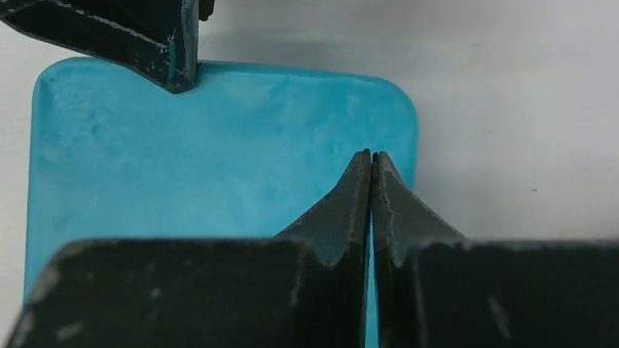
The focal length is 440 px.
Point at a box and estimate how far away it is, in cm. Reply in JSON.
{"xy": [200, 150], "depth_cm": 21.4}
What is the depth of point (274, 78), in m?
0.215
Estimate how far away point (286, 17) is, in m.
0.276
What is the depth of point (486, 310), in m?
0.031
